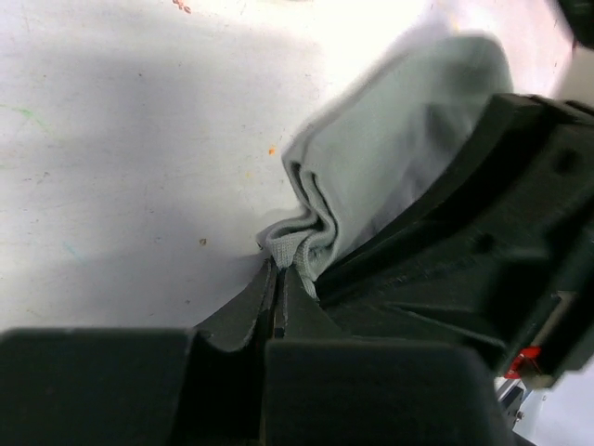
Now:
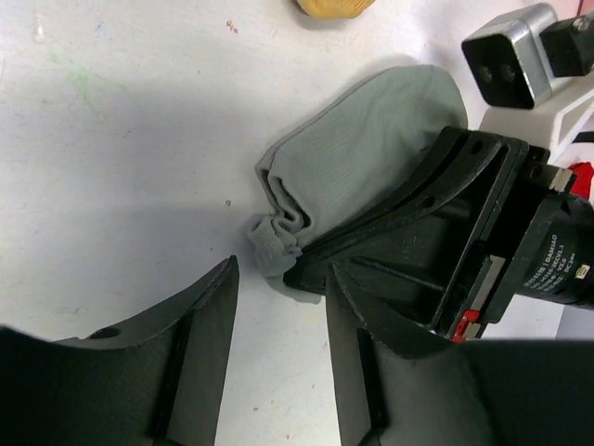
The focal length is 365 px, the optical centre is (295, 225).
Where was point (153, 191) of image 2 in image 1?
[98, 247]
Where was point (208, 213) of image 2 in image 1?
[179, 259]
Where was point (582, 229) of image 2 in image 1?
moved
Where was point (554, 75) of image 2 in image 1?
out of view
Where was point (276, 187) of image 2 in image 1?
moved
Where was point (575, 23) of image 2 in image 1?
moved
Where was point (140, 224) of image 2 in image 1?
[86, 292]
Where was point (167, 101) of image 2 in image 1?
[99, 123]
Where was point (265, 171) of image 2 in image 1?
moved
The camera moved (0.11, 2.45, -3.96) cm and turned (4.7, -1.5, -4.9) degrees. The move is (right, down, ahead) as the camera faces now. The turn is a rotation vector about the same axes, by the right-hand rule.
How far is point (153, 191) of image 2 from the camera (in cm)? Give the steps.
In image 1: (98, 247)
Lens distortion: small
Without the rotation = (98, 247) rotated by (-4.7, 1.5, 4.9) degrees = (107, 260)
Shift in y = 260 - 191 = 69 px
Pixels from centre = 260 - 225 = 35 px
Depth = (focal length * move down - pixels from centre * move ahead) / shift = (365 * 2.45 - 35 * (-3.96)) / 69 = (894.25 - (-138.6)) / 69 = 1032.85 / 69 = 15.0 cm
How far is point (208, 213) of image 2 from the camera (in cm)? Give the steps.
In image 1: (179, 259)
Lens distortion: small
Without the rotation = (179, 259) rotated by (-4.7, 1.5, 4.9) degrees = (185, 279)
Shift in y = 279 - 213 = 66 px
Pixels from centre = 279 - 225 = 54 px
Depth = (focal length * move down - pixels from centre * move ahead) / shift = (365 * 2.45 - 54 * (-3.96)) / 66 = (894.25 - (-213.84)) / 66 = 1108.09 / 66 = 16.8 cm
